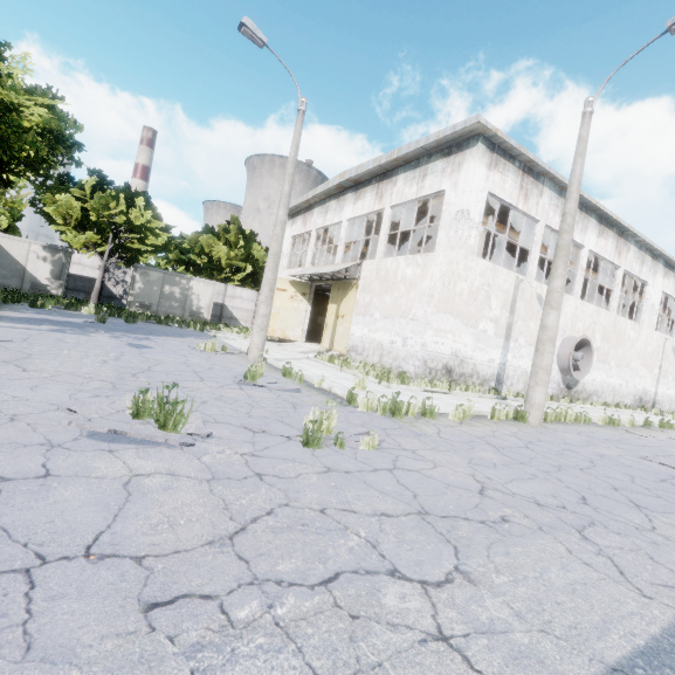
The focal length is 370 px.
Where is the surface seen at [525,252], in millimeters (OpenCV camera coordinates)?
(14357, -6524, 27838)

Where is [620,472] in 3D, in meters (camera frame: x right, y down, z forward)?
(4.89, 2.31, 6.34)

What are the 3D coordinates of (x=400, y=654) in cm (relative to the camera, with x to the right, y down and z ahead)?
(31, 152, 183)

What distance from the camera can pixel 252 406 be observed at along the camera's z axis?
627 centimetres

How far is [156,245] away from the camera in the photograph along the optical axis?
2458cm

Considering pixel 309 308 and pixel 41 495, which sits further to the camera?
pixel 309 308

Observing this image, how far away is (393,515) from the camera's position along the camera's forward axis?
326 cm

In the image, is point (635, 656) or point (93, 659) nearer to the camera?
point (93, 659)

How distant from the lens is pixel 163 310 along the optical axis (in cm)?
2676

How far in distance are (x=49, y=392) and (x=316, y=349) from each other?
647 inches

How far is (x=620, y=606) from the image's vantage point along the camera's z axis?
2.51m

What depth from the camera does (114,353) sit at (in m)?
8.98

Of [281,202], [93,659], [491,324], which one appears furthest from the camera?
[491,324]

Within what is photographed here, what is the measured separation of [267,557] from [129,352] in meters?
8.66

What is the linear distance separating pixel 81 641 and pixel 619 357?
87.0 feet

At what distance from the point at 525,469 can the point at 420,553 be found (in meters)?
3.47

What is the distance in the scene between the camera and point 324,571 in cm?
235

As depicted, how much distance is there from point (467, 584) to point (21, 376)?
6344 millimetres

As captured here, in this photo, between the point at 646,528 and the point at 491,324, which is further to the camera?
the point at 491,324

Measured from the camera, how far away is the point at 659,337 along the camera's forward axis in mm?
24047

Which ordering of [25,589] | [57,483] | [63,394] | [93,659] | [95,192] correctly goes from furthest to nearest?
[95,192]
[63,394]
[57,483]
[25,589]
[93,659]

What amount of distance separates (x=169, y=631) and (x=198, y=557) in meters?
0.54

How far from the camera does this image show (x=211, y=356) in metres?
11.9
